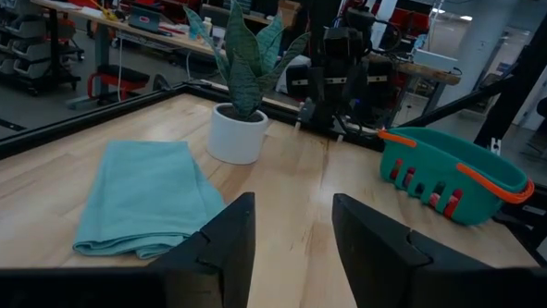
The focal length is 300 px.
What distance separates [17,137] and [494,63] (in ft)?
17.747

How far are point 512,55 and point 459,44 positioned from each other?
697mm

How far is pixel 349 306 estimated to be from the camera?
0.950 feet

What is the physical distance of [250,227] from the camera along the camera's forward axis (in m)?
0.085

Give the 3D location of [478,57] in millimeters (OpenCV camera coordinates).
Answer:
(2941, -1378, 4318)

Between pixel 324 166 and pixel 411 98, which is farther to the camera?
pixel 411 98

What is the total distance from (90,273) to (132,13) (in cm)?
248.0

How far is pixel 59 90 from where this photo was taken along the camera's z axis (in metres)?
2.956

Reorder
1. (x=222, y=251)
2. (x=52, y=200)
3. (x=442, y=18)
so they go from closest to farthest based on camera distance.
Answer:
(x=222, y=251), (x=52, y=200), (x=442, y=18)

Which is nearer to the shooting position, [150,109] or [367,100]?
[367,100]

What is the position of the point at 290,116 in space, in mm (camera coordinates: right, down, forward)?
(42, -97, 771)

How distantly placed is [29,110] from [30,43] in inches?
26.40

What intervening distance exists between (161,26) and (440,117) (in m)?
2.129

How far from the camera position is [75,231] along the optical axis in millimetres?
287

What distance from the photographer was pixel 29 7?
2.523 m

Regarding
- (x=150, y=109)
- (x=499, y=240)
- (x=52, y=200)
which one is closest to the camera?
(x=52, y=200)

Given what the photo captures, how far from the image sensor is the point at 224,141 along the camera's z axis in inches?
18.97

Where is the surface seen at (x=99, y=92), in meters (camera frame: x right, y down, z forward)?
(-1.714, -0.601, 2.904)

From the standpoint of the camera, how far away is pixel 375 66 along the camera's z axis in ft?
1.723

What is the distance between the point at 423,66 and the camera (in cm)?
226.2

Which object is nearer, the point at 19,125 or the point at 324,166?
the point at 324,166

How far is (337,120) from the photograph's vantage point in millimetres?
779

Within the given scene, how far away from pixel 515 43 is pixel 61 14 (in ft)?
18.165
